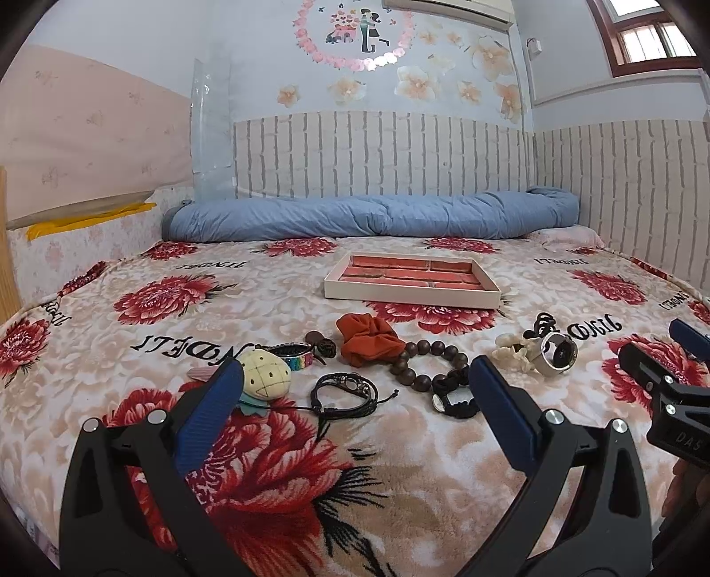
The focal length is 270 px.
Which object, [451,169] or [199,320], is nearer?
[199,320]

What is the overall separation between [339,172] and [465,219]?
0.715 m

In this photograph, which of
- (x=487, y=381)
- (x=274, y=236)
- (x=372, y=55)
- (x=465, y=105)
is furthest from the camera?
(x=465, y=105)

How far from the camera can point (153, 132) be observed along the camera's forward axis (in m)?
0.844

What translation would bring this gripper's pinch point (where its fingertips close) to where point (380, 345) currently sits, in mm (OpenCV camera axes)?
(29, 35, 172)

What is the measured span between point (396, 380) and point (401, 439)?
0.305 ft

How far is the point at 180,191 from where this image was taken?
114.3cm

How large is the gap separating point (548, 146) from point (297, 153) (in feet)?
4.868

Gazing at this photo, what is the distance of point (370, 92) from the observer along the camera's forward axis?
1.238 m

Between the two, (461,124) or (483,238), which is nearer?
(483,238)

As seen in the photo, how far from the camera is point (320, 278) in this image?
60.9 cm

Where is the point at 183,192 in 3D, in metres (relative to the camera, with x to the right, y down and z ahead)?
(-0.891, -0.470, 1.176)

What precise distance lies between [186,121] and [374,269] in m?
1.342

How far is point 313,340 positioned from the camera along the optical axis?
374mm

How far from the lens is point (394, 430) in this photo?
218mm

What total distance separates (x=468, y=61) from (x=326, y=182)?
1.189m

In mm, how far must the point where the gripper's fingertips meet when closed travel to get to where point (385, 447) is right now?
127

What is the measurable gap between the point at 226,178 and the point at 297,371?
1410mm

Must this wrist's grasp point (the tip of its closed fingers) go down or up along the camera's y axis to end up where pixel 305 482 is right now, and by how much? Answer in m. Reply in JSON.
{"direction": "down", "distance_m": 0.113}

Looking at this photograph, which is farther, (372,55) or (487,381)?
(372,55)

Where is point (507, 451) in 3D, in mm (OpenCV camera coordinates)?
(50, 56, 67)

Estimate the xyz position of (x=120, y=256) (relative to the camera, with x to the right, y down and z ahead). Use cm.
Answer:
(-88.2, -9.7, 75.2)

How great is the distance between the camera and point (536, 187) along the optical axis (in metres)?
1.216

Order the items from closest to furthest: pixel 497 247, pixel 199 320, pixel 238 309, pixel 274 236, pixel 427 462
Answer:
pixel 427 462
pixel 199 320
pixel 238 309
pixel 497 247
pixel 274 236

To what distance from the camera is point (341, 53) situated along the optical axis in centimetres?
114.0

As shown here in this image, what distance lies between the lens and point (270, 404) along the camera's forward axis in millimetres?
247

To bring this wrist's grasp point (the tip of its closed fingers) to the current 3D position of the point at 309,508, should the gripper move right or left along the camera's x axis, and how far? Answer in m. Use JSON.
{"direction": "left", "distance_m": 0.031}
